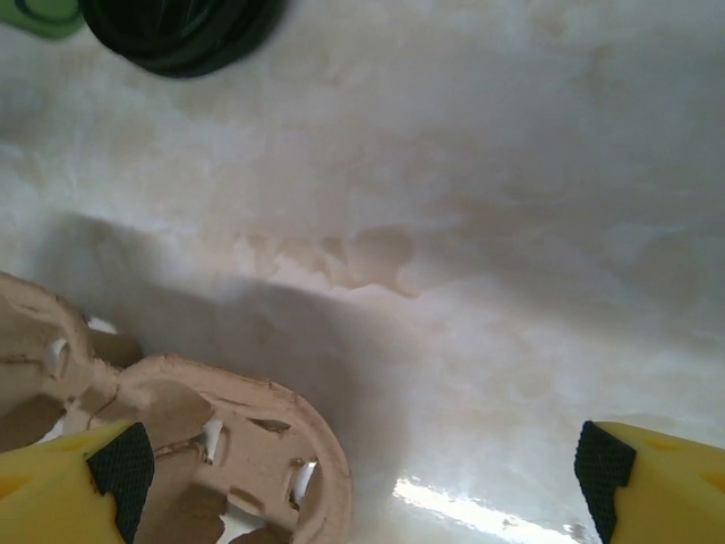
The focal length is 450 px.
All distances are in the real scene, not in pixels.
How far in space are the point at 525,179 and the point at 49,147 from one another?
248mm

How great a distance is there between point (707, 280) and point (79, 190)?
0.930ft

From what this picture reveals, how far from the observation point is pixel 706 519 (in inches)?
2.38

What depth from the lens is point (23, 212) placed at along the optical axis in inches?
9.82

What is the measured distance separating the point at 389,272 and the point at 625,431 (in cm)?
10.9

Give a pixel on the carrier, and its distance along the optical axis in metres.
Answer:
[170,391], 0.179 metres

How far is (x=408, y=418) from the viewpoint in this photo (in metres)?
0.18

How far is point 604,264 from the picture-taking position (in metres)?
0.15

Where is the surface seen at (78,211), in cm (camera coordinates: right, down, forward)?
(-15.2, -3.5, 23.6)

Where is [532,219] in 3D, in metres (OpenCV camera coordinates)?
(0.062, -0.021, 0.163)

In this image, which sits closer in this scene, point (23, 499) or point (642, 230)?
point (23, 499)

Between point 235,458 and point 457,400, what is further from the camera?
point 235,458

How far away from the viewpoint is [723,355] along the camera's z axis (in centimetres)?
14.4

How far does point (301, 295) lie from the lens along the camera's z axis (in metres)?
0.19

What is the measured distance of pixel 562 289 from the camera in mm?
160

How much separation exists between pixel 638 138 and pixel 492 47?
2.45 inches

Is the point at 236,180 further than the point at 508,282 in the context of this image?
Yes

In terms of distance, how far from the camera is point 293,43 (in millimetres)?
194
